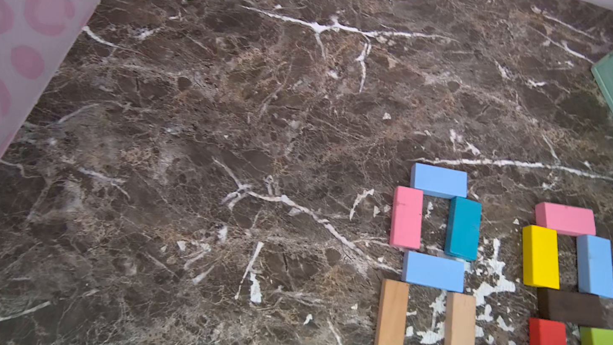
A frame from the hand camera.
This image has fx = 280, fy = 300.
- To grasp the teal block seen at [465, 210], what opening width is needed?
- 3.5 centimetres.
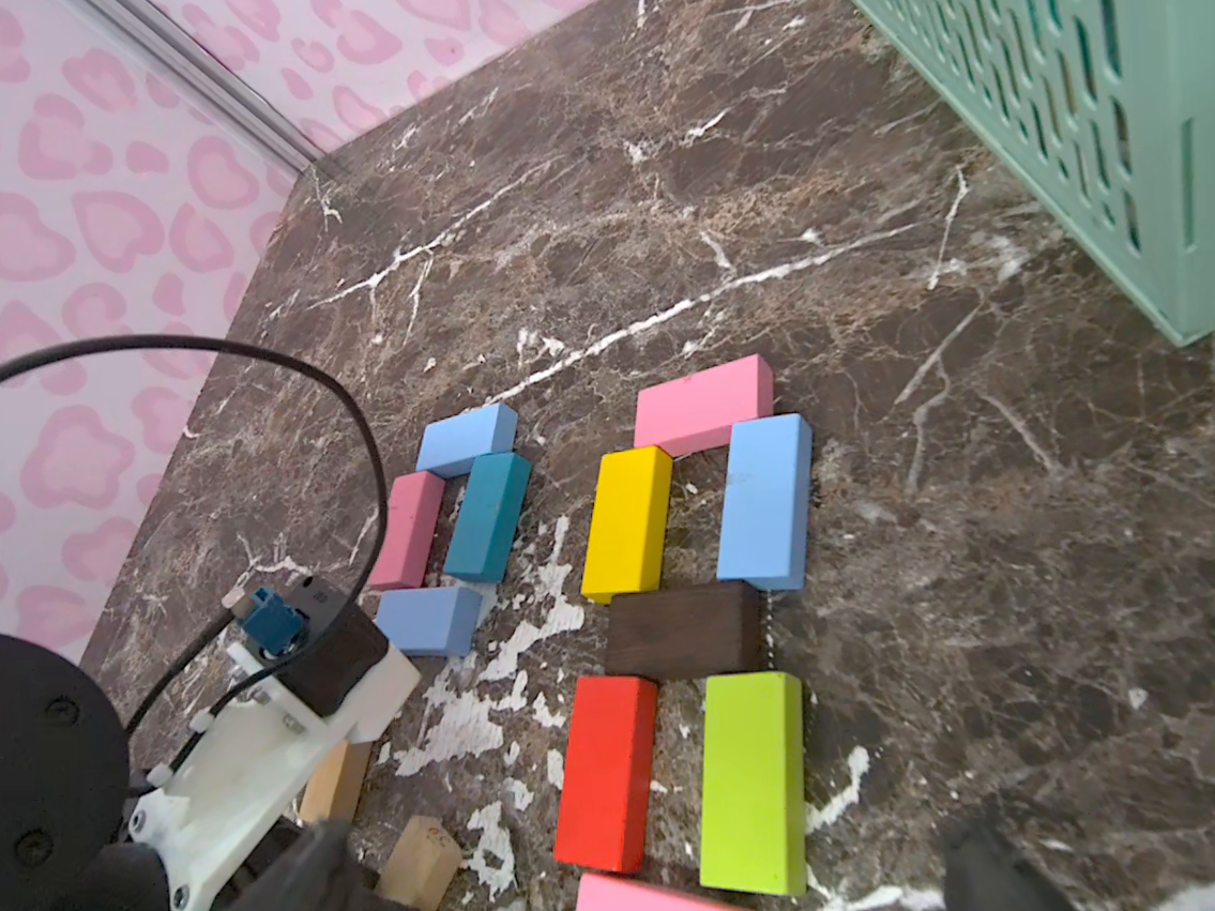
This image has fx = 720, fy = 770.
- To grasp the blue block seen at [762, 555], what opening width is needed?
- 3.1 centimetres.
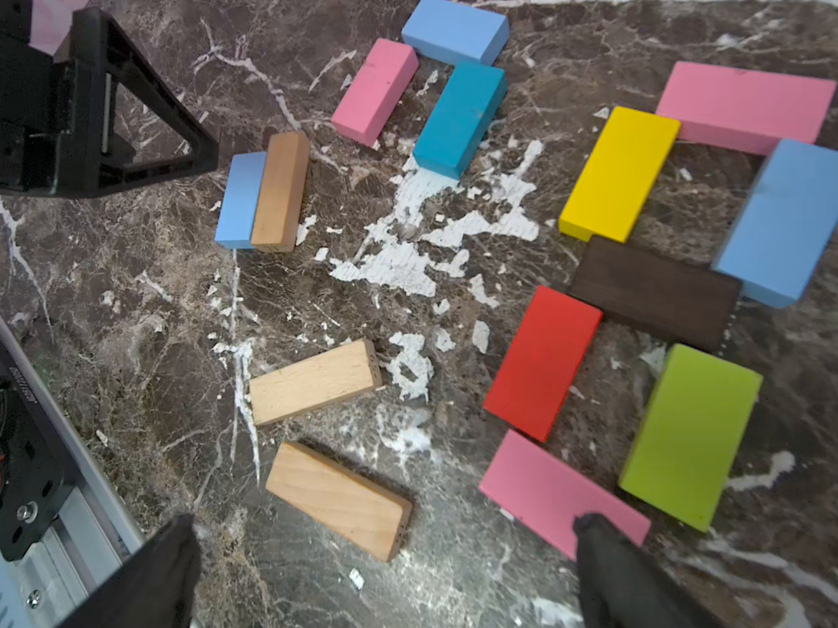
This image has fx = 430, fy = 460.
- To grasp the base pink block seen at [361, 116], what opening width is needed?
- 3.2 centimetres.
